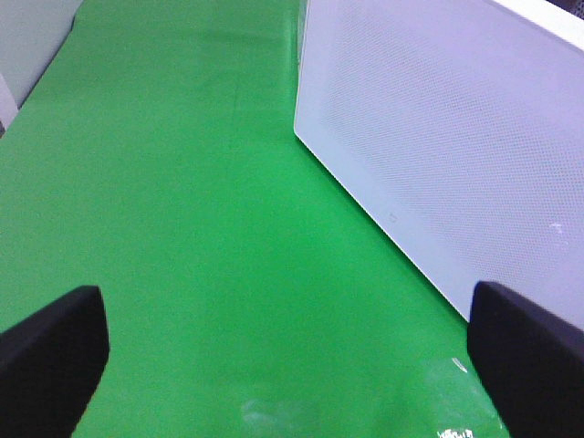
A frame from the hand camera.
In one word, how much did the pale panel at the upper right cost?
Unknown
Out of the spot at pixel <456, 146> and pixel <422, 293>, which is closer in?
spot at pixel <456, 146>
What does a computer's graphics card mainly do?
It processes and renders the images shown on a display.
Depth estimate for pixel <16, 41>, please. Use mm. No need to be exact. Digits only.
560
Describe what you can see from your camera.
A plain green surface fills most of the view, with a large pale, whitish panel or block at the upper right. Two dark, blurry shapes that look like gripper fingers come in from the lower left and lower right corners. There are some small bright reflections near the bottom edge.
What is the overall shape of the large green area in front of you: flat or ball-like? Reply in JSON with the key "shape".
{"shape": "flat"}
